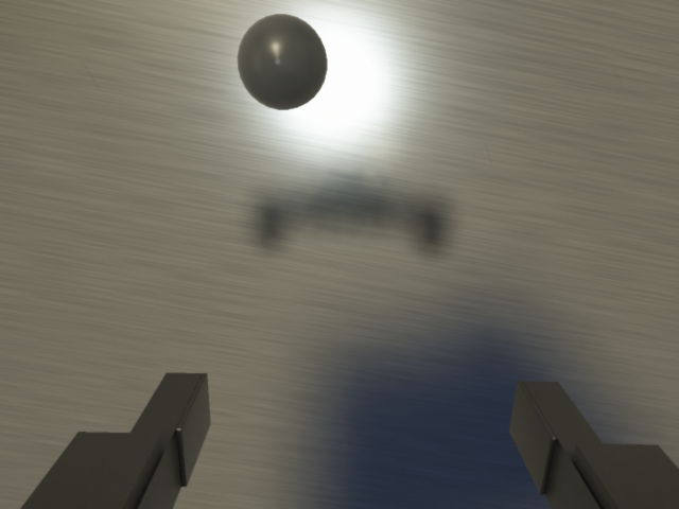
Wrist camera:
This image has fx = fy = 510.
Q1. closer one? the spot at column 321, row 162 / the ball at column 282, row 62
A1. ball at column 282, row 62

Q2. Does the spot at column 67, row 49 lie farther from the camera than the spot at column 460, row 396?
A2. no

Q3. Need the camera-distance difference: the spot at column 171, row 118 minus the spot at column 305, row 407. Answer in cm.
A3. -5.3

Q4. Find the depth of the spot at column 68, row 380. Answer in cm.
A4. 29.8

